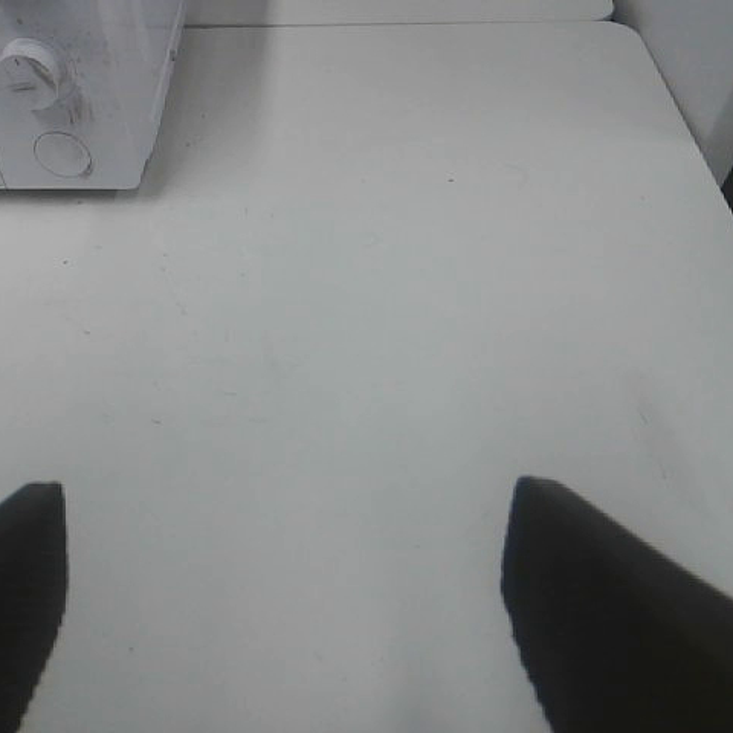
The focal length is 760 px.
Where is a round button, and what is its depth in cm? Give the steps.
Position in the image: (63, 153)
Edges: (35, 154), (89, 154)
Size in the image = 89 − 35 = 54 px
True size ≈ 3.5 cm
Depth = focal length × true size / size in the image = 760 × 3.5 / 54 = 49.3 cm
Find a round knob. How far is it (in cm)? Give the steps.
Position in the image: (32, 72)
Edges: (17, 99), (52, 47)
Size in the image = √((52 − 17)² + (99 − 47)²) = 63 px
True size ≈ 3.7 cm
Depth = focal length × true size / size in the image = 760 × 3.7 / 63 = 44.6 cm
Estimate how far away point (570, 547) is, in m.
0.098
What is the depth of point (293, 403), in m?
0.422
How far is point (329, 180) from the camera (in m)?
0.550
